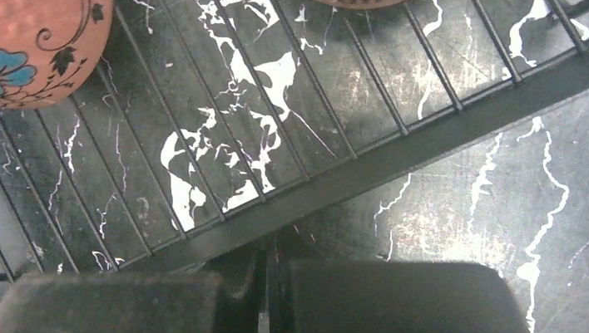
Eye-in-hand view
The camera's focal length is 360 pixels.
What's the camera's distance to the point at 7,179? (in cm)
About 17.8 centimetres.

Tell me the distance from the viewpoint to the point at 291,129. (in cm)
About 14.9 centimetres.

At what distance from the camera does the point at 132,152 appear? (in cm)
About 16.3 centimetres.

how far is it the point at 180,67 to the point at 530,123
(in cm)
About 13.9 centimetres.

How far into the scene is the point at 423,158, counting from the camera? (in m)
About 0.133 metres.

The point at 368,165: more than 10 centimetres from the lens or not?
Yes.

